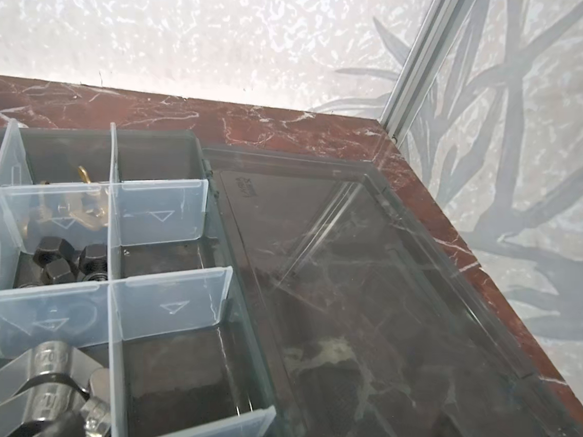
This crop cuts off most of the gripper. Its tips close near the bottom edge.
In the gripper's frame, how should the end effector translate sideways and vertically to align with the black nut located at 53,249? left 130mm, down 21mm
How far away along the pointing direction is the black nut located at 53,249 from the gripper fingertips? about 126mm
